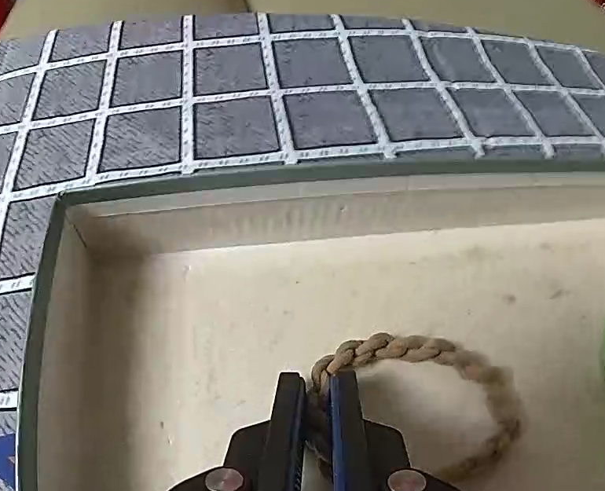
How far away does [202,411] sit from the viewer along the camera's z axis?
0.13m

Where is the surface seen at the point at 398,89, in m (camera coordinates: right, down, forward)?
(0.045, -0.073, 0.216)

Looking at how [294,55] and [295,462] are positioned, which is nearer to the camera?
[295,462]

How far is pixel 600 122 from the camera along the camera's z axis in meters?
0.22

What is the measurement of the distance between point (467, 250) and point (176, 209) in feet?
0.32

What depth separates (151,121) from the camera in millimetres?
196

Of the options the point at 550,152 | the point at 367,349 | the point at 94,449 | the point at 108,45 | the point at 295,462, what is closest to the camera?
the point at 295,462

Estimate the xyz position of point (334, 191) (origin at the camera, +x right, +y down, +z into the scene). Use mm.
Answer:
(9, -16, 140)

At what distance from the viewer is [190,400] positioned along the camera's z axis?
127 millimetres

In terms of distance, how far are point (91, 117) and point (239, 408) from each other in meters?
0.14

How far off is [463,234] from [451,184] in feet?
0.08

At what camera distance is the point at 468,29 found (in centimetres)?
25.4

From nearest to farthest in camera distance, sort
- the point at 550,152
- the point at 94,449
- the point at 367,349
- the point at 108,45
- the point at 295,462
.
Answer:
the point at 295,462 < the point at 94,449 < the point at 367,349 < the point at 550,152 < the point at 108,45

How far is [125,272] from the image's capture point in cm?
14.5

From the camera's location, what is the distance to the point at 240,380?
13.1cm

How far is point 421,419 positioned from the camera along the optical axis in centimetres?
12.5

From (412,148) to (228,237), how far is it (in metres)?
0.09

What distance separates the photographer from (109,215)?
0.430ft

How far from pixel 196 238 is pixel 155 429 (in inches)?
2.28

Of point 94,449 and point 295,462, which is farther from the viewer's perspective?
point 94,449

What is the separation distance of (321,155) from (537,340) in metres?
0.10

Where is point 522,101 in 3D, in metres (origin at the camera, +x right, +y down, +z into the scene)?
(0.110, -0.073, 0.220)
